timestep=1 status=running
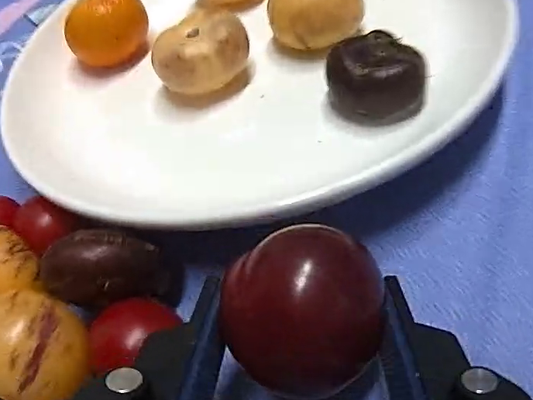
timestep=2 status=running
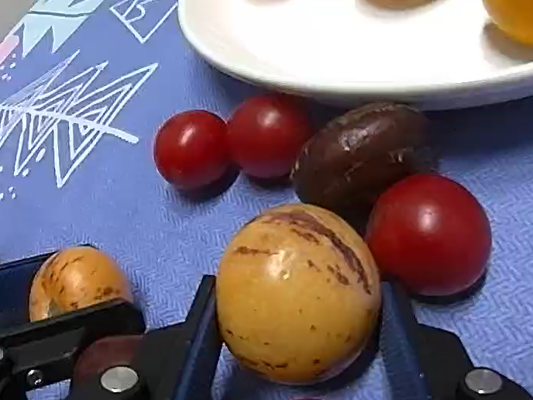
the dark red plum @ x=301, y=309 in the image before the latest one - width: 3.8 cm
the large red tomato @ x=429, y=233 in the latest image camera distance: 11.0 cm
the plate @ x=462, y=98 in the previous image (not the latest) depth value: 16.3 cm
